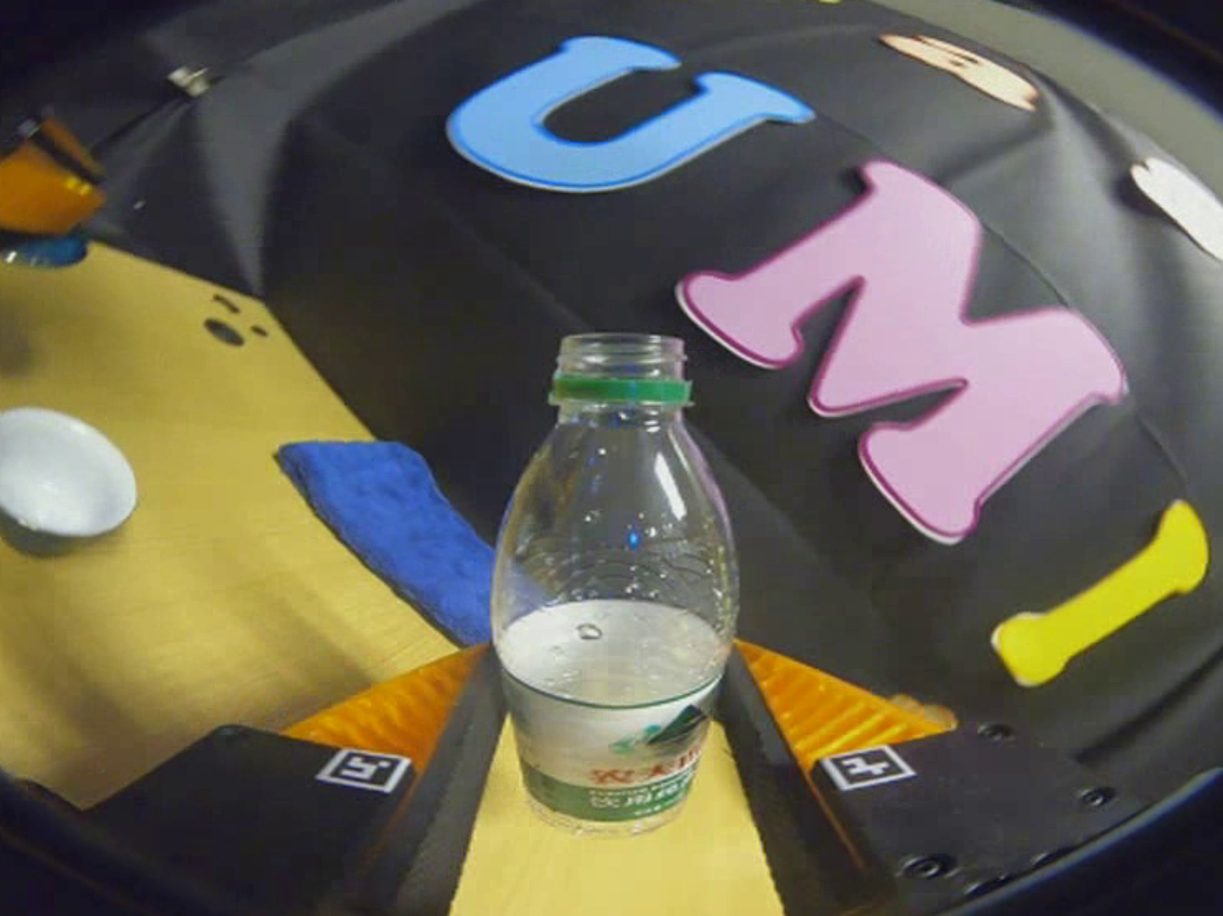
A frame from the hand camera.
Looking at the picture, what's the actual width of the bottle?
57 millimetres

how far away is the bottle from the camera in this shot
114 millimetres

